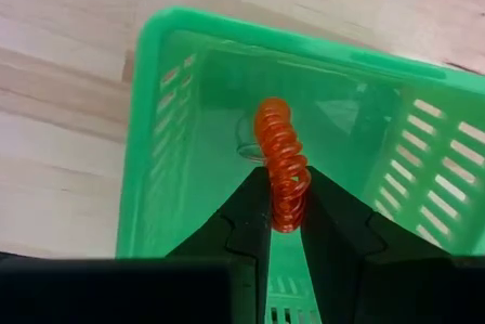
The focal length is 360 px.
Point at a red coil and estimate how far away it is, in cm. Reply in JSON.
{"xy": [275, 133], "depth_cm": 9.5}
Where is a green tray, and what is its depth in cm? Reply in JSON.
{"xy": [427, 134], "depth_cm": 14.4}
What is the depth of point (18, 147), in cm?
14.6
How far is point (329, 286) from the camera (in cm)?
7.5
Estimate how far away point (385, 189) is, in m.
0.17
